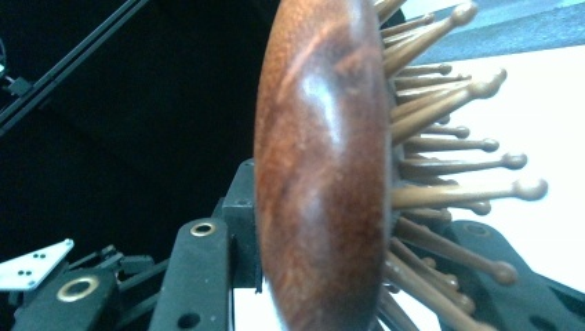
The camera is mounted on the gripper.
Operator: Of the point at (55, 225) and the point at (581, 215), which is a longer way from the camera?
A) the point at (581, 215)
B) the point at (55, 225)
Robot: B) the point at (55, 225)
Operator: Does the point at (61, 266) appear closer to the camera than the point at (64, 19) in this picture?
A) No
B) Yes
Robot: B) Yes
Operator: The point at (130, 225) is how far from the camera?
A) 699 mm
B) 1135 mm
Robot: B) 1135 mm
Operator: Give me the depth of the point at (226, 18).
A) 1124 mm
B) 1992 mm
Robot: A) 1124 mm
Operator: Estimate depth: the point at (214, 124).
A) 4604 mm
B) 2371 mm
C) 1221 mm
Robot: C) 1221 mm
